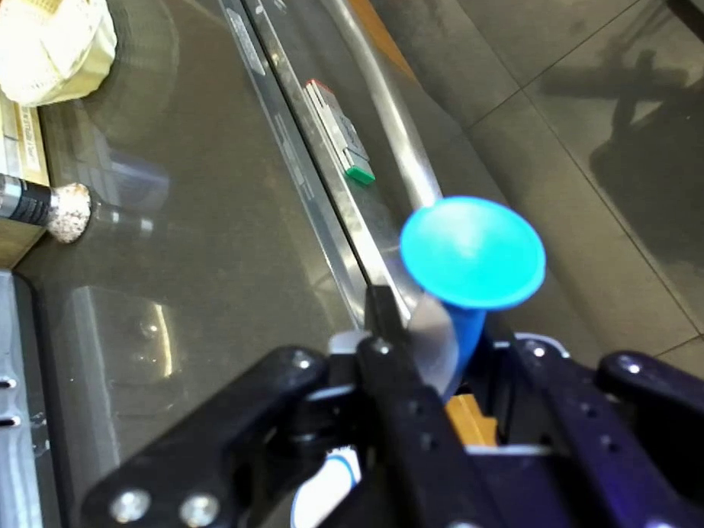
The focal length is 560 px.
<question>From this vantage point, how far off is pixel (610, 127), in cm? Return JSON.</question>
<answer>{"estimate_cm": 113.1}</answer>
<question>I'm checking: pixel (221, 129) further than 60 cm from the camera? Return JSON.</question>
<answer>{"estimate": false}</answer>
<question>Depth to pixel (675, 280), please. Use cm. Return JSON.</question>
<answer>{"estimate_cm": 102.5}</answer>
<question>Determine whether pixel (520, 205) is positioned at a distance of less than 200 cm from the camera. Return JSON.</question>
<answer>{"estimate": true}</answer>
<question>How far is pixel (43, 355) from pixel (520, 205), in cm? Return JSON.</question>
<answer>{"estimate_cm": 96.1}</answer>
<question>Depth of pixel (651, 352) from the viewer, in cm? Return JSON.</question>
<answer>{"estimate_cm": 102.4}</answer>
